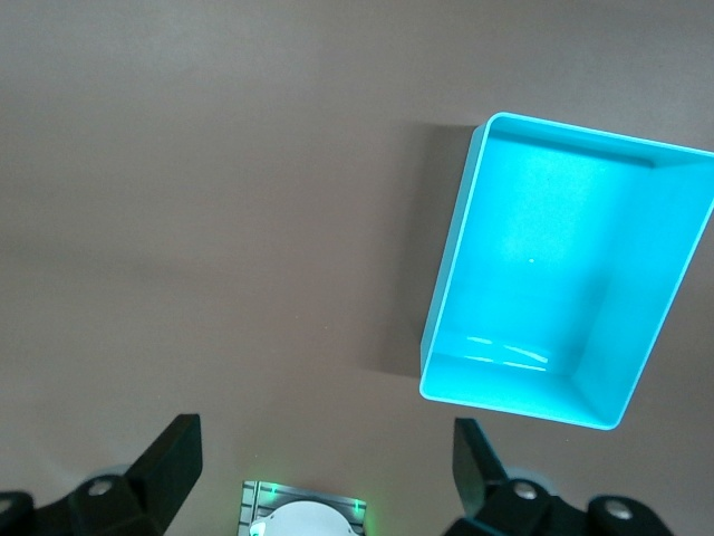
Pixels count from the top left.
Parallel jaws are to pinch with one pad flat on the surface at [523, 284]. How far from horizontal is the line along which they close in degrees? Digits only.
90

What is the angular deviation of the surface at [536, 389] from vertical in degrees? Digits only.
1

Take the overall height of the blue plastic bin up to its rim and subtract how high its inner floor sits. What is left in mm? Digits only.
102

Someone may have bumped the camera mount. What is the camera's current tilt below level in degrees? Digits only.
73

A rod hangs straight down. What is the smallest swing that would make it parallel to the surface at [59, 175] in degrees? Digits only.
90

